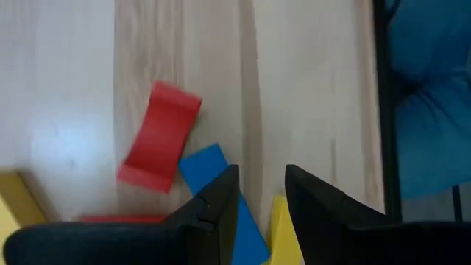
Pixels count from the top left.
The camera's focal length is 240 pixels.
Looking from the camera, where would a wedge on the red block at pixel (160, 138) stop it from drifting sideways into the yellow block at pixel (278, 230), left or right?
Right.

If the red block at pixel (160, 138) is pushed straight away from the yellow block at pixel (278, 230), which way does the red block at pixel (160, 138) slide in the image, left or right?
Left.

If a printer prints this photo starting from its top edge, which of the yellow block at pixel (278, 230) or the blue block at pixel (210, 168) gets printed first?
The blue block.

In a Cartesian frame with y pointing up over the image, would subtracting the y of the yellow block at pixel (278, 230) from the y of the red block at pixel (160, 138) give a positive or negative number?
Positive.

